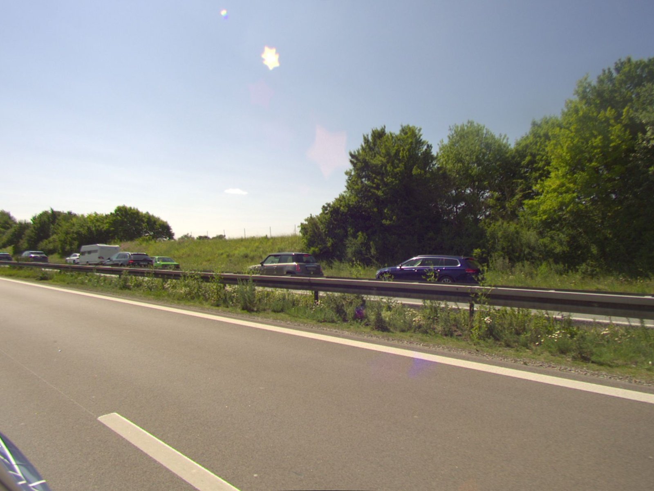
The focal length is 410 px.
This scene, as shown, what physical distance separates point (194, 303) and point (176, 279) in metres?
2.91

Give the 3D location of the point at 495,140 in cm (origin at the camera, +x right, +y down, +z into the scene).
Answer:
(93, -56, 224)

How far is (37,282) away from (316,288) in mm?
17799

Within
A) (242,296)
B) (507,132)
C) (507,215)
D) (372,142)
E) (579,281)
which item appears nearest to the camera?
(507,132)

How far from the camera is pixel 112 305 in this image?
1107cm

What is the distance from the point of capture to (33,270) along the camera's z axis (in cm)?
2524

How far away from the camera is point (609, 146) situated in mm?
23934

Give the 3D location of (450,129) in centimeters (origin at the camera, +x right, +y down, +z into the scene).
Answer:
(74, -67, 244)

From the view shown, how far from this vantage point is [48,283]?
1925 cm

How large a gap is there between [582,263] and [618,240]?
90.6 inches

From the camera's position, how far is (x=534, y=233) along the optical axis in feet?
91.9

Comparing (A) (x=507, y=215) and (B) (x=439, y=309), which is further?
(A) (x=507, y=215)

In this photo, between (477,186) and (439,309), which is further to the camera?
(477,186)

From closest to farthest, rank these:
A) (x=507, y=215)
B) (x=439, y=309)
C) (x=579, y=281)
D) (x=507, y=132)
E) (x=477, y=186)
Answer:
(x=507, y=132)
(x=439, y=309)
(x=579, y=281)
(x=507, y=215)
(x=477, y=186)

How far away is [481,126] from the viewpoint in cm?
231

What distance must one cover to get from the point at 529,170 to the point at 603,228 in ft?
30.8

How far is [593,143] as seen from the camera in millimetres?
24371

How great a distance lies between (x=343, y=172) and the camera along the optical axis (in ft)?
130

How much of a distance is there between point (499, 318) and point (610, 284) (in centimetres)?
1889

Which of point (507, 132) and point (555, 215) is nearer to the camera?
point (507, 132)

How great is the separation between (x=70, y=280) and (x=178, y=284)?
32.5 feet

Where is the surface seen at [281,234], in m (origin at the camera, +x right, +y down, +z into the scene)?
(-5.61, -1.27, 50.02)

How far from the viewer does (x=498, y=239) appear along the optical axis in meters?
29.7
